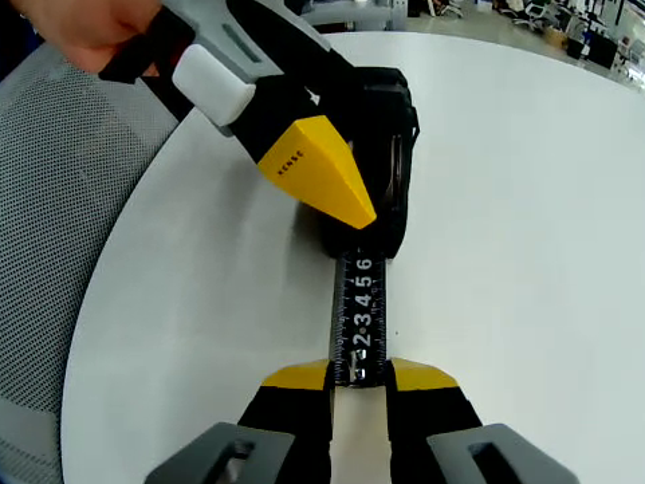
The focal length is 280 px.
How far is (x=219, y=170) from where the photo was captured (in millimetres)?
221

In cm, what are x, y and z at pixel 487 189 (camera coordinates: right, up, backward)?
(11.5, 3.6, -17.4)

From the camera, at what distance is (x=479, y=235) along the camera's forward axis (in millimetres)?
156

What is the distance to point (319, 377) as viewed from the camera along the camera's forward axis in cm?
9.0

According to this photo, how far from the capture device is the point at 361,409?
11.6 centimetres

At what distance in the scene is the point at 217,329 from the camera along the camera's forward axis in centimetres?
14.8

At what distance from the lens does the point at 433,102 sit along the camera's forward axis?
0.24m

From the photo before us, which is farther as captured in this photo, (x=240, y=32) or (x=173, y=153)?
(x=173, y=153)

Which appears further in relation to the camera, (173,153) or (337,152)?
(173,153)

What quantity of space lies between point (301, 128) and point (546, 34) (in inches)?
192.86

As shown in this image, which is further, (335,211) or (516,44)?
(516,44)

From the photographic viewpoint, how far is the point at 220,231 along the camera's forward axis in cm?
18.6

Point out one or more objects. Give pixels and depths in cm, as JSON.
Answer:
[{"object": "tape measure", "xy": [376, 154], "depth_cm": 11.7}]

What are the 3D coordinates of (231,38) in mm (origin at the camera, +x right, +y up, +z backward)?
(-37, 75, -83)

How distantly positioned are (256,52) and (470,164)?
170 mm

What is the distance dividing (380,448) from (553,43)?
483.0 centimetres

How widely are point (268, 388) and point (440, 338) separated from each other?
8.9 centimetres

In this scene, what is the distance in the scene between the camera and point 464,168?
187 mm
